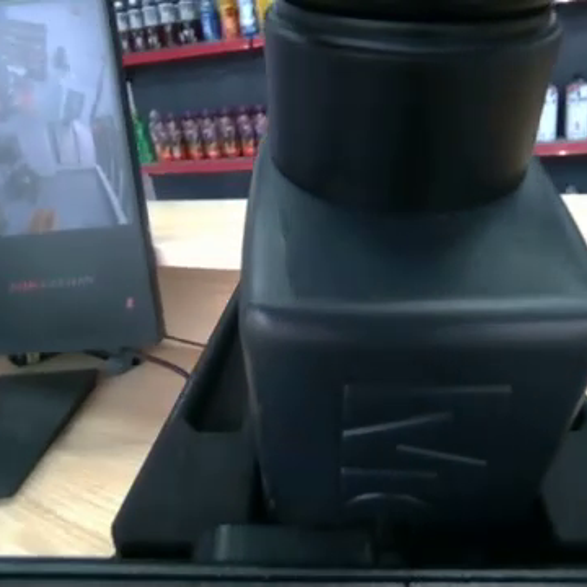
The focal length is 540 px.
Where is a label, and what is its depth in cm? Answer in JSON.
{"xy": [579, 90], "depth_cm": 147.3}
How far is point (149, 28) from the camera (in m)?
1.72
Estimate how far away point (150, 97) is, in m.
1.99
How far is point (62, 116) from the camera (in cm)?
41.9
